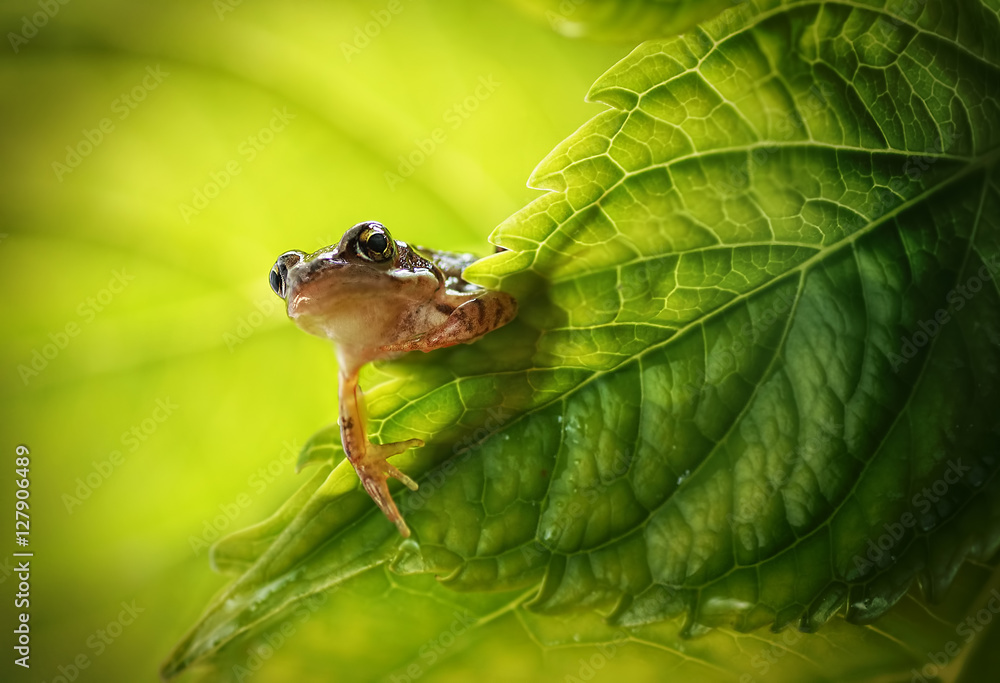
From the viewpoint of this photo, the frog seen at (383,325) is 7.9cm away.
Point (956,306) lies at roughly 6.8cm from the camera.
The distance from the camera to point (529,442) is 6.6cm.
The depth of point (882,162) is 6.7cm.
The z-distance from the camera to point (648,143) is 6.3cm.
